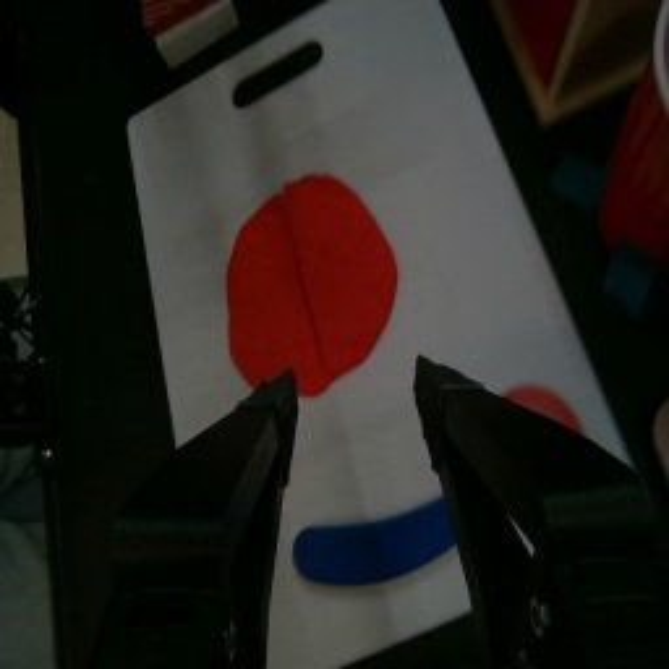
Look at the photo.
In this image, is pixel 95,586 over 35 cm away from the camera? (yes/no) no
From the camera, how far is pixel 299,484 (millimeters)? About 264 mm from the camera.
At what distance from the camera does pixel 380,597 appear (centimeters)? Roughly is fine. Pixel 380,597 sits about 24 cm away.
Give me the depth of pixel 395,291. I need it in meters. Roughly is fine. The depth is 0.28 m.
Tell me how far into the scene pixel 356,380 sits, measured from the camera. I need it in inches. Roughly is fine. The depth is 11 in.
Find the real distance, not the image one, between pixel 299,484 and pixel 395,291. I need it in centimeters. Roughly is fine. Somewhere around 11 cm.
